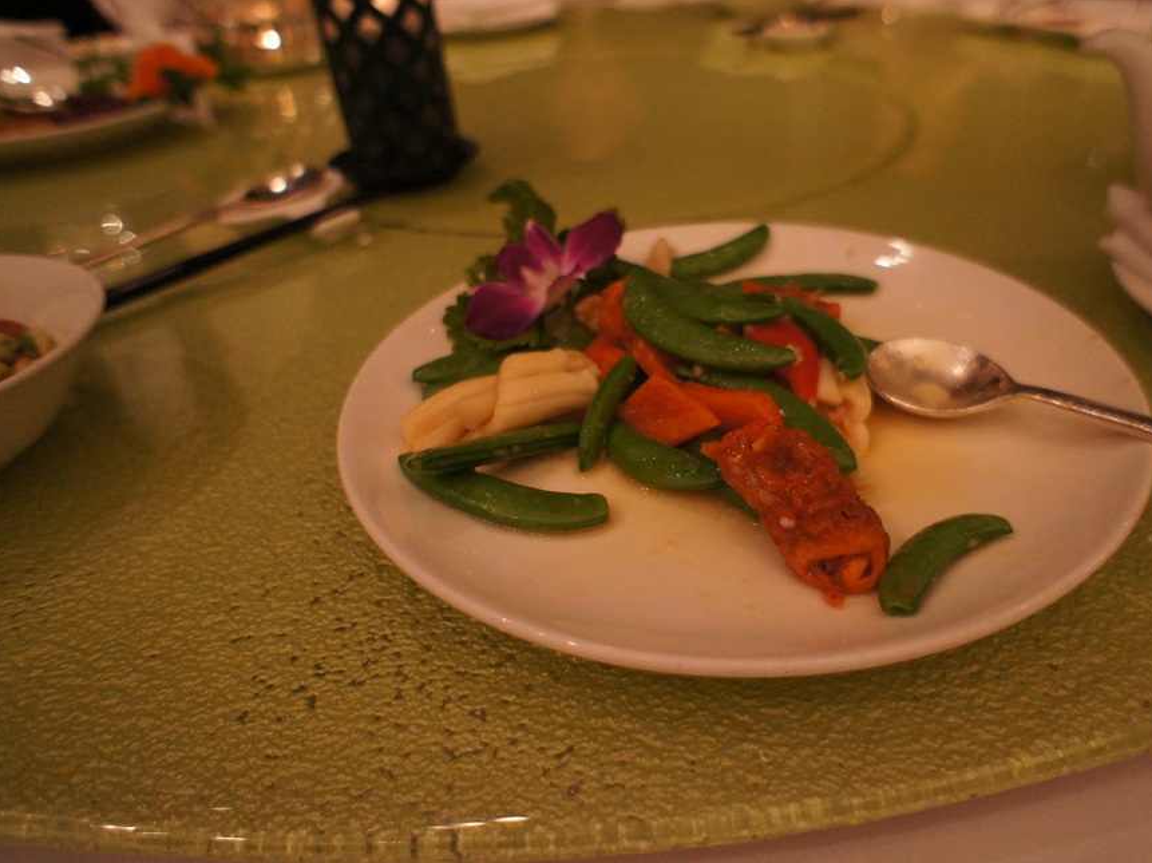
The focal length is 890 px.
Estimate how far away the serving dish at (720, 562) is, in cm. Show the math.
Opposite edges: (361, 526), (1136, 375)
Actual span parallel to the image plane ≈ 28.7 cm
Span in the image = √((1136 − 361)² + (526 − 375)²) = 790 px
Distance from the camera = focal length × actual span / span in the image = 890 × 28.7 / 790 = 32.3 cm
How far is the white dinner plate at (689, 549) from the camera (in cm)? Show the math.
Opposite edges: (367, 534), (1139, 379)
Actual span parallel to the image plane ≈ 28.6 cm
Span in the image = √((1139 − 367)² + (534 − 379)²) = 787 px
Distance from the camera = focal length × actual span / span in the image = 890 × 28.6 / 787 = 32.3 cm
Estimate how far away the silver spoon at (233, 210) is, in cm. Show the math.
Opposite edges: (93, 269), (330, 167)
Actual span parallel to the image plane ≈ 14.1 cm
Span in the image = √((330 − 93)² + (269 − 167)²) = 258 px
Distance from the camera = focal length × actual span / span in the image = 890 × 14.1 / 258 = 48.6 cm
